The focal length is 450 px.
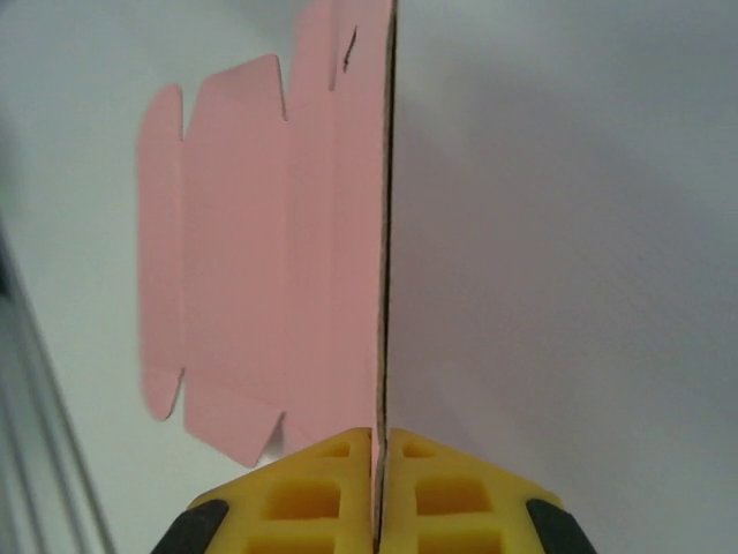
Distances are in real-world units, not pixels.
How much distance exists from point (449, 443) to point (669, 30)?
245 mm

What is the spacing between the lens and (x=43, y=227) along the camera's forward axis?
1.242 ft

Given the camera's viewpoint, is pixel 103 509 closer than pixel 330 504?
No

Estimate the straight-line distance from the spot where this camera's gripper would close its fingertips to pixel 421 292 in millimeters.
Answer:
154

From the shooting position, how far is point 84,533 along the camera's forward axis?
0.28 m

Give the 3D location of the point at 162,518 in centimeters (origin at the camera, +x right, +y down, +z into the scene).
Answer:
(-12.1, 14.0, 25.8)

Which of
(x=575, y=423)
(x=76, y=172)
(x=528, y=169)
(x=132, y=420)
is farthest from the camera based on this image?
(x=76, y=172)

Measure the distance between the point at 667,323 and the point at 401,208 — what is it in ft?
0.47

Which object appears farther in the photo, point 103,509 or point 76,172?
point 76,172

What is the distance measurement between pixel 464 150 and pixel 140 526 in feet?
0.95

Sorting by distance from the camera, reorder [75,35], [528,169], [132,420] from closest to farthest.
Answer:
[528,169] < [132,420] < [75,35]

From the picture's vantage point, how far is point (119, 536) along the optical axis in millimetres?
266

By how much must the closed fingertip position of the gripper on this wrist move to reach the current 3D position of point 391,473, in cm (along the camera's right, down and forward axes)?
(0.2, -0.4, -2.2)

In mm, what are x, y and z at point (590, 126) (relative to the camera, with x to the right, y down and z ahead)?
(117, -80, 239)

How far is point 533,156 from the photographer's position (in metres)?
0.24

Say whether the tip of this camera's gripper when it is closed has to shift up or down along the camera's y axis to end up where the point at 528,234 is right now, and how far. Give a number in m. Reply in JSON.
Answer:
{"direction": "up", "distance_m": 0.057}

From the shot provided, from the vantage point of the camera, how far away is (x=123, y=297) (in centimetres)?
31.9

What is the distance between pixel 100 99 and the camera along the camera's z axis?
40.0cm

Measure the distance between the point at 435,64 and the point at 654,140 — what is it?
0.446ft

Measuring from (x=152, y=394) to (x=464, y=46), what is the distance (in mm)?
296

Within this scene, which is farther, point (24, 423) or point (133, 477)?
point (24, 423)

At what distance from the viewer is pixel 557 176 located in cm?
23.7

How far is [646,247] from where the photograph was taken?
21.3cm

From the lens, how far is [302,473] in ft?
0.23

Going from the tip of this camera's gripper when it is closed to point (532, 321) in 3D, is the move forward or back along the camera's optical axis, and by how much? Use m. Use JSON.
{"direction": "forward", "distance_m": 0.127}

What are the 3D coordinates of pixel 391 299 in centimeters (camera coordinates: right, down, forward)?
(1.1, 1.3, 24.8)

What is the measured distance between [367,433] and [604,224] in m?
0.19
